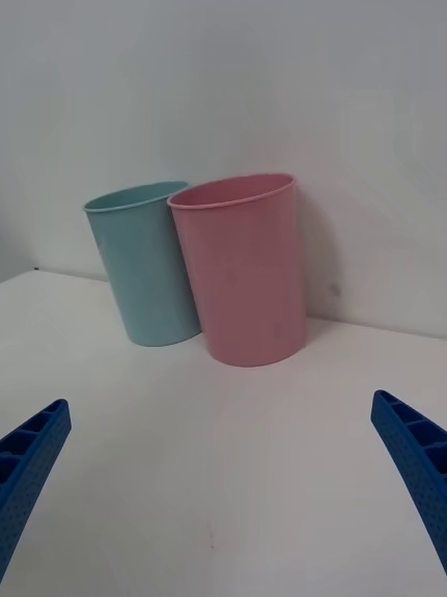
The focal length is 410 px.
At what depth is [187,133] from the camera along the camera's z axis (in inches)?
24.70

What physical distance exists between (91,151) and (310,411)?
62.9cm

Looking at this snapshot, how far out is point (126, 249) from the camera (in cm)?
56.1

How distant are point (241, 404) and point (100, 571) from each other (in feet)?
0.717

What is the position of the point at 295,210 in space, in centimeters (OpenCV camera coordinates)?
(8.7, -10.7, 49.6)

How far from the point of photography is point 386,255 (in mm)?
530

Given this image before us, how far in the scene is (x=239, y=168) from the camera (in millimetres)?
601

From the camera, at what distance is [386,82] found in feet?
1.443

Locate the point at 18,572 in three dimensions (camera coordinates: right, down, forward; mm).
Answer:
(-172, 230, 339)

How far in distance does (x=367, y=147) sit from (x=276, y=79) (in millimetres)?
145

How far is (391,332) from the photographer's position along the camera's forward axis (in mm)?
562

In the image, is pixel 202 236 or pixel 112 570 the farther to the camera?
pixel 202 236

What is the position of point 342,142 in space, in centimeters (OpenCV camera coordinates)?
(14.6, -19.1, 49.7)

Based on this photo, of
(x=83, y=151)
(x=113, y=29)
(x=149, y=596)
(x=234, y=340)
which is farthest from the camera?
(x=83, y=151)

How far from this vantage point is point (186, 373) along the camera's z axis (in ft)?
1.830

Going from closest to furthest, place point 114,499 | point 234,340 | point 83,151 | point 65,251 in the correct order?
point 114,499
point 234,340
point 83,151
point 65,251

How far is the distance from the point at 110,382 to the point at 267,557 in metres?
0.327

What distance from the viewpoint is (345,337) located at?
56.7 cm

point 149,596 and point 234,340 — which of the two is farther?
point 234,340

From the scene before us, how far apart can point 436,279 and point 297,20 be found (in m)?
0.351

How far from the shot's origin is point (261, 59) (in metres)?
0.507

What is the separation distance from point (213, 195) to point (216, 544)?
1.415 ft

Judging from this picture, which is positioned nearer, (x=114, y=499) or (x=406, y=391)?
(x=114, y=499)
